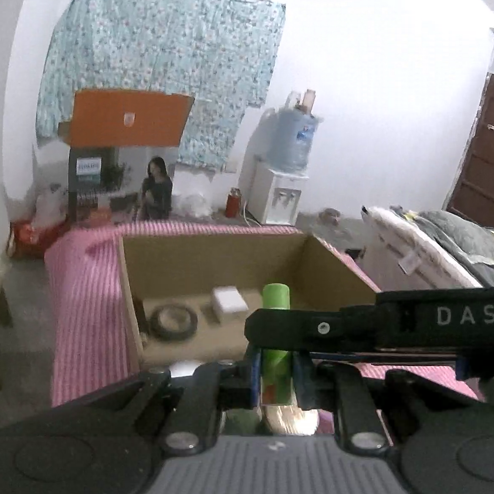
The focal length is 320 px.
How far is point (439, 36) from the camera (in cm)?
185.4
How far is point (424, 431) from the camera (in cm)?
6.0
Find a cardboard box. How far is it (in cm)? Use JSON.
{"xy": [161, 270], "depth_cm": 43.7}
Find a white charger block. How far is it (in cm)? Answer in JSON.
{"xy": [229, 306], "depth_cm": 45.2}
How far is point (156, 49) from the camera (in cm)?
133.2
